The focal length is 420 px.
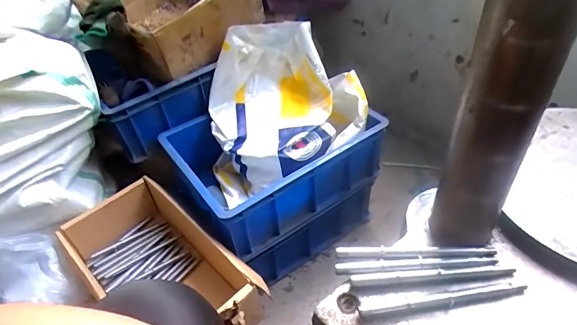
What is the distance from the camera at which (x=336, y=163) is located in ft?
2.689

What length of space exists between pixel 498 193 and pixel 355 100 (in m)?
0.495

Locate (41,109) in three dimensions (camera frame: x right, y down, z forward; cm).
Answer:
(-42.6, -9.1, 72.3)

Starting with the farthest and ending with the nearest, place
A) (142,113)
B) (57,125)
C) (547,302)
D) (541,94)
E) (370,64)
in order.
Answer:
1. (370,64)
2. (142,113)
3. (57,125)
4. (547,302)
5. (541,94)

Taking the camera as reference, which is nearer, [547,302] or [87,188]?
[547,302]

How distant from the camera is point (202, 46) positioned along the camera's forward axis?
852 millimetres

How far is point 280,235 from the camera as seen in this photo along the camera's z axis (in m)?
0.833

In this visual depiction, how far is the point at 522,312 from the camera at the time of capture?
0.397 meters

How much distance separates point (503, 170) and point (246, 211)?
1.486ft

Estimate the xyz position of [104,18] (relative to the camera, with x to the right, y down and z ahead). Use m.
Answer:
(-0.343, -0.269, 0.783)

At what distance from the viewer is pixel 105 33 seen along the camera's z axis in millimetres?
792

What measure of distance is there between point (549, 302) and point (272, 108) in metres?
0.623

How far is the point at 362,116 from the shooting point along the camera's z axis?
0.831 m

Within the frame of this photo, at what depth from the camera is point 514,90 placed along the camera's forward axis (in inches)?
12.42

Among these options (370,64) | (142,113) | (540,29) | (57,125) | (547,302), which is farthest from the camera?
(370,64)

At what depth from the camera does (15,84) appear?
68.3 centimetres

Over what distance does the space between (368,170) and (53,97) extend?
2.018 feet

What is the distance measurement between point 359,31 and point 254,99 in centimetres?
49.7

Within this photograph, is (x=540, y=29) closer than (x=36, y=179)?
Yes

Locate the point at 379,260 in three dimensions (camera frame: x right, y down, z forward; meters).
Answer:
(0.093, 0.100, 0.428)

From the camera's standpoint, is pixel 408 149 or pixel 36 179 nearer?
pixel 36 179

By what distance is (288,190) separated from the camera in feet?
2.529

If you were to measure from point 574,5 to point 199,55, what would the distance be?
71.4 centimetres
